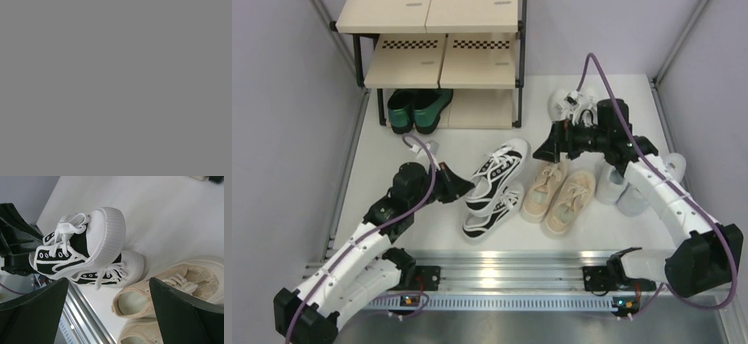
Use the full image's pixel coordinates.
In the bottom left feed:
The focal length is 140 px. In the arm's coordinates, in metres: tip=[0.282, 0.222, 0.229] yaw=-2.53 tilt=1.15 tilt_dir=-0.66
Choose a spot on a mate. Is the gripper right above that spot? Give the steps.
Mate: at (122, 268)
Going straight down, the gripper lands at: (158, 283)
Error right in the image: about -0.071 m
Error up in the image: about 0.036 m
Image right, in the arm's axes = (cos(yaw), sin(yaw)) = (cos(-2.53), sin(-2.53)) = (-0.819, -0.574)
Image up, in the arm's axes = (-sin(yaw), cos(yaw)) = (0.574, -0.819)
Move = error right * image right + error up * image up = -0.071 * (-0.819, -0.574) + 0.036 * (0.574, -0.819) = (0.079, 0.011) m
Target = tip + move = (0.282, 0.222) + (0.079, 0.011) = (0.361, 0.233) m
Length of the move = sqrt(0.079^2 + 0.011^2) = 0.080 m
Lined up (within 0.02 m)? 0.080 >= 0.02, so no
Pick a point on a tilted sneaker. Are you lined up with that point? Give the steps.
Tilted sneaker: at (91, 235)
Going straight down, the gripper lands at: (158, 283)
Error right in the image: about -0.034 m
Error up in the image: about 0.060 m
Image right, in the arm's axes = (cos(yaw), sin(yaw)) = (cos(-2.53), sin(-2.53)) = (-0.819, -0.574)
Image up, in the arm's axes = (-sin(yaw), cos(yaw)) = (0.574, -0.819)
Move = error right * image right + error up * image up = -0.034 * (-0.819, -0.574) + 0.060 * (0.574, -0.819) = (0.062, -0.030) m
Target = tip + move = (0.282, 0.222) + (0.062, -0.030) = (0.344, 0.192) m
Length of the move = sqrt(0.062^2 + (-0.030)^2) = 0.069 m
Lined up (within 0.02 m)? 0.069 >= 0.02, so no
